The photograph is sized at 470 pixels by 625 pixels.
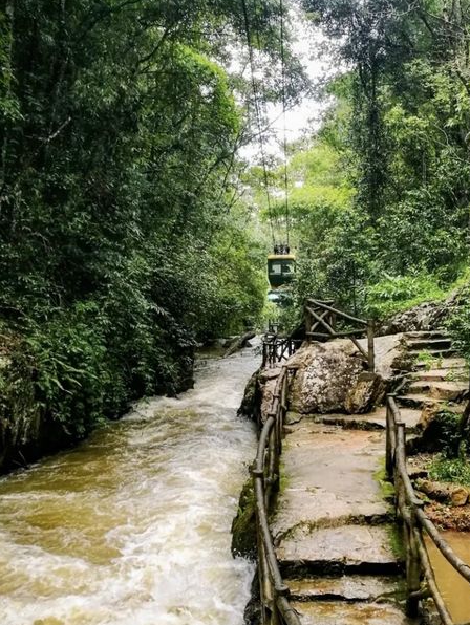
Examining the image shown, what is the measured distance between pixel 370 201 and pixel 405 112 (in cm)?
347

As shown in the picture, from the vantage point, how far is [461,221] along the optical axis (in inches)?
636

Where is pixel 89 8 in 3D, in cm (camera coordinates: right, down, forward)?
(-302, -632, 1093)

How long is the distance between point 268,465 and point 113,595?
2.09 meters

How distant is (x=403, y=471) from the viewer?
170 inches

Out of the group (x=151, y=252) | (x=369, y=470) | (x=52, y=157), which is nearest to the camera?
(x=369, y=470)

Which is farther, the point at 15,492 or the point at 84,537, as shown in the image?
the point at 15,492

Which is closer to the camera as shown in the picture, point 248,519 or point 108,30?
point 248,519

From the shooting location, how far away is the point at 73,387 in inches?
374

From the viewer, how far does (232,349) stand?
24.1 meters

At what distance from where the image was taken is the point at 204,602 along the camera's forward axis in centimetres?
496

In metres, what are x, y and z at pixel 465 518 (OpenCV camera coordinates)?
(2.45, 2.20, 5.13)

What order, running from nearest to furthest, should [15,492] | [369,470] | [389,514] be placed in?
1. [389,514]
2. [369,470]
3. [15,492]

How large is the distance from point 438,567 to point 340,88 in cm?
2012

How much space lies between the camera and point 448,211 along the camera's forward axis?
645 inches

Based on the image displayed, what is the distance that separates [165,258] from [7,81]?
6274mm

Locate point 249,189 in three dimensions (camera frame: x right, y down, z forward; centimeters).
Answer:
(84, -712, 2954)

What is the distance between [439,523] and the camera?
5174mm

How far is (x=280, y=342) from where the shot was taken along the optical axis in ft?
49.2

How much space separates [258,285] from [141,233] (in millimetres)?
16939

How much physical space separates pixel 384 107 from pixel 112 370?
1452 cm

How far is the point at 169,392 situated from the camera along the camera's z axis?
1418cm

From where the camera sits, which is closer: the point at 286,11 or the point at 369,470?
the point at 369,470
